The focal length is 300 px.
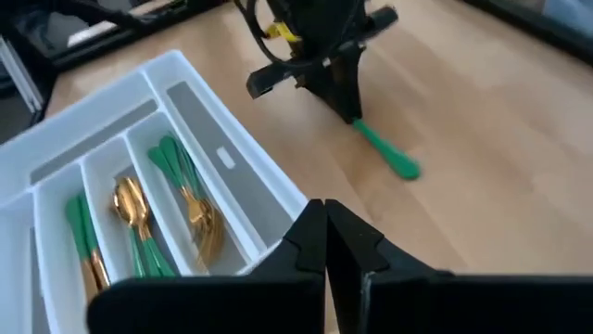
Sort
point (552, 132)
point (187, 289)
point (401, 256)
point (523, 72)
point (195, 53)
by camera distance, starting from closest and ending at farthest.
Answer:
point (187, 289), point (401, 256), point (552, 132), point (523, 72), point (195, 53)

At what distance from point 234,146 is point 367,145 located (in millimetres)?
161

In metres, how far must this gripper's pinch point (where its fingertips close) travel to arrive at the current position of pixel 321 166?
0.232

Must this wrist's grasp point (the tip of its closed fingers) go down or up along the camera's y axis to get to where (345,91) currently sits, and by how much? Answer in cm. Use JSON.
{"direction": "up", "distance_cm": 10.1}

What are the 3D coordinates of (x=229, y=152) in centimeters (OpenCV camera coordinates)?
(-8.3, -1.8, 37.7)

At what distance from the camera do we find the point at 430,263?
253 millimetres

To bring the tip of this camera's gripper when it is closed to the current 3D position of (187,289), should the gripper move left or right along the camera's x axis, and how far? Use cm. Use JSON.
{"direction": "left", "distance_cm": 2.3}

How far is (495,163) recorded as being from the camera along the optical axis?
0.954 ft

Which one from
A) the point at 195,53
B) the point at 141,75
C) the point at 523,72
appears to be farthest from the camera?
the point at 195,53

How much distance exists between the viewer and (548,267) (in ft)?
0.755

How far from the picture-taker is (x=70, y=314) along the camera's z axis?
28.5cm

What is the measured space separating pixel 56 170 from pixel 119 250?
234mm

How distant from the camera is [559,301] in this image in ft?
0.119

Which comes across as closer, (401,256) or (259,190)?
(401,256)

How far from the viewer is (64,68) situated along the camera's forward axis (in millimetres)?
647

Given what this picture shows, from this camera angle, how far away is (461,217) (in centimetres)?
26.9

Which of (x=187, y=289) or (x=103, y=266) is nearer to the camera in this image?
(x=187, y=289)

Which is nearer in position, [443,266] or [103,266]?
[443,266]

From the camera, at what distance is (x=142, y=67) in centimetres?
46.9

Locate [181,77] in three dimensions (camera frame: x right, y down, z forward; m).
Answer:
(-0.189, -0.147, 0.497)

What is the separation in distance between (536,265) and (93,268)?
40.8 cm

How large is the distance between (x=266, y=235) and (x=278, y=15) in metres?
0.229

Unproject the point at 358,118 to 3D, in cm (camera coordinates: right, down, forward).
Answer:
(7.2, -5.7, 35.7)

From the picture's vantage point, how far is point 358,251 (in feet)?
0.228

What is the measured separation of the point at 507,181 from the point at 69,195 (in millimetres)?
491

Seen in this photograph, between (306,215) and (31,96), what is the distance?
72.8 cm

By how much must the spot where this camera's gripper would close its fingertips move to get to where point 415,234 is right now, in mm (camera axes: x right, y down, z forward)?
(95, 41, 160)
